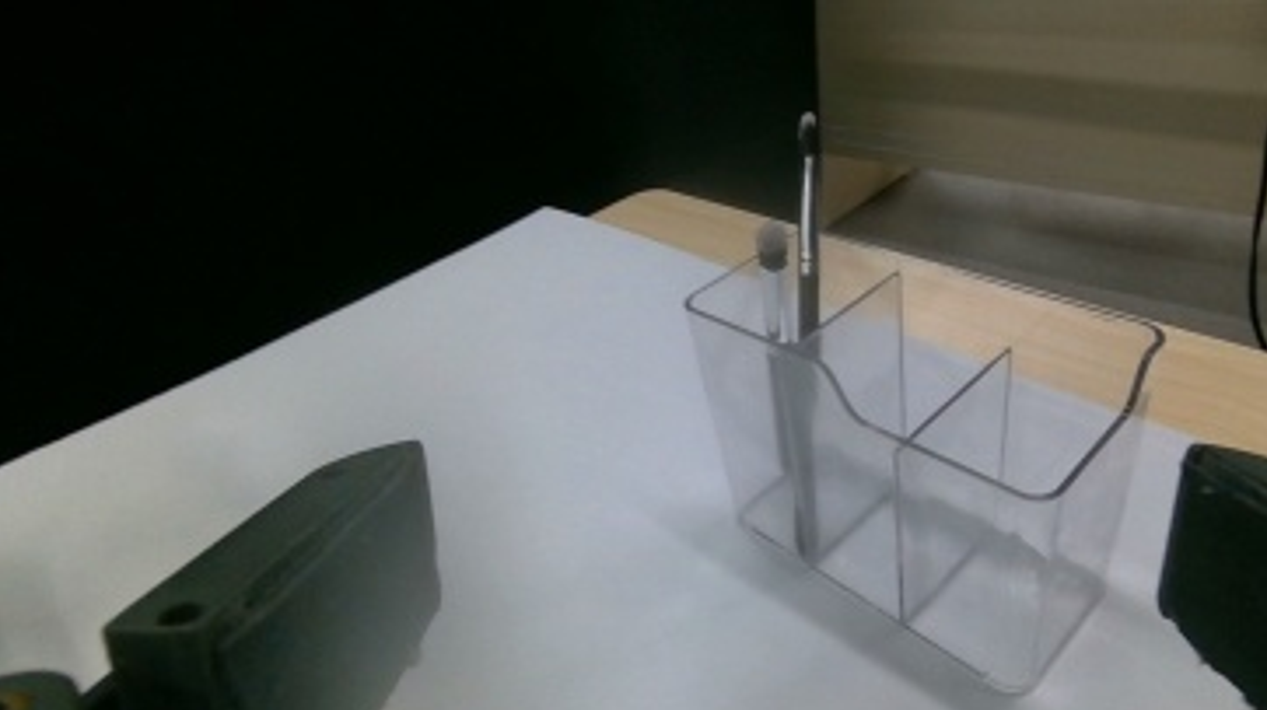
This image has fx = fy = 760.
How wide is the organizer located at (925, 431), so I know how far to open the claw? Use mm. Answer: 130
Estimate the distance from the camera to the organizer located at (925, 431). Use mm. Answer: 212
